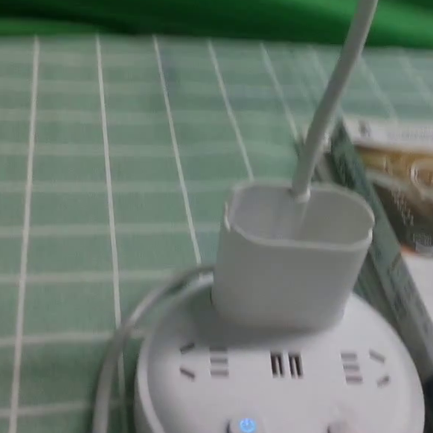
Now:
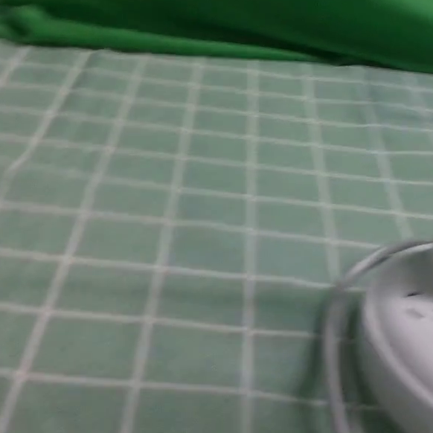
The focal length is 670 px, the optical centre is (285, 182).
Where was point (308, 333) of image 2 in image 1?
[82, 403]
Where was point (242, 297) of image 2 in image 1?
[10, 368]
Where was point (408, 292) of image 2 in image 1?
[182, 345]
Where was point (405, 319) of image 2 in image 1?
[176, 381]
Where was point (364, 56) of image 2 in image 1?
[159, 26]
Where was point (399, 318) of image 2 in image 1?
[170, 381]
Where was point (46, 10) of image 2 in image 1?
out of view
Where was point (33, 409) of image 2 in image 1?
out of view
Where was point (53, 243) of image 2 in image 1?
out of view
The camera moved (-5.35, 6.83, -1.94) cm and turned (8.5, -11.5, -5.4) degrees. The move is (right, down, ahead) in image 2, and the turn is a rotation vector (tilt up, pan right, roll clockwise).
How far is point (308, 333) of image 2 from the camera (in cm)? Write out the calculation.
Match in image 1: (82, 403)
Lens distortion: small
Without the rotation = (82, 403) rotated by (-8.5, 11.5, 5.4) degrees = (190, 493)
Shift in y = 493 - 333 = 160 px
Pixels from centre = 493 - 182 = 311 px
Depth = (focal length * move down - pixels from centre * move ahead) / shift = (670 * 6.83 - 311 * (-1.94)) / 160 = (4576.1 - (-603.34)) / 160 = 5179.44 / 160 = 32.4 cm
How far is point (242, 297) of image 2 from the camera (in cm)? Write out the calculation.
Match in image 1: (10, 368)
Lens distortion: small
Without the rotation = (10, 368) rotated by (-8.5, 11.5, 5.4) degrees = (127, 444)
Shift in y = 444 - 297 = 147 px
Pixels from centre = 444 - 182 = 262 px
Depth = (focal length * move down - pixels from centre * move ahead) / shift = (670 * 6.83 - 262 * (-1.94)) / 147 = (4576.1 - (-508.28)) / 147 = 5084.38 / 147 = 34.6 cm
